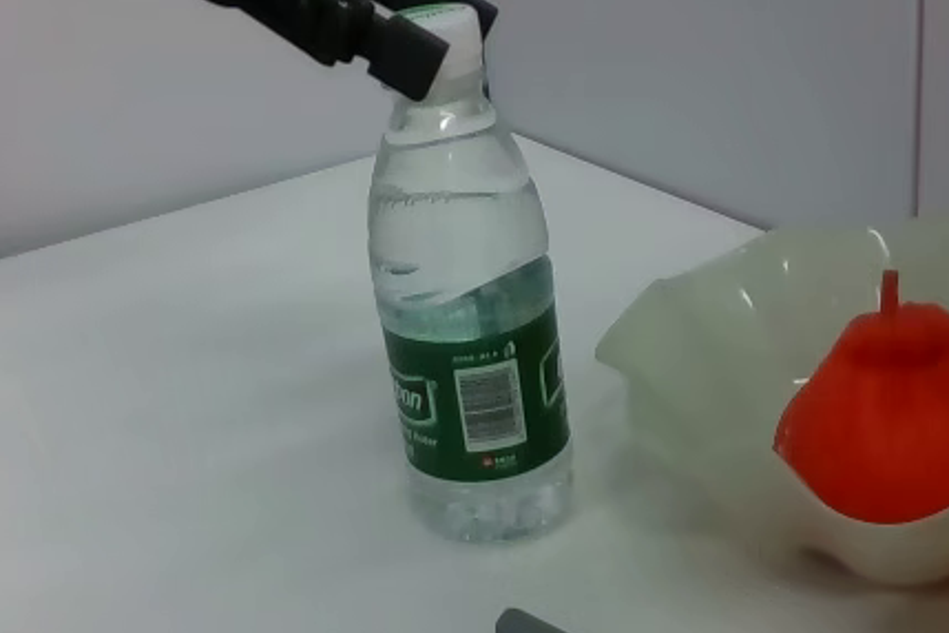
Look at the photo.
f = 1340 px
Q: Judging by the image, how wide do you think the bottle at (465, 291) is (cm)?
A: 5.7 centimetres.
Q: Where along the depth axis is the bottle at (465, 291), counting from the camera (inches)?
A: 16.6 inches.
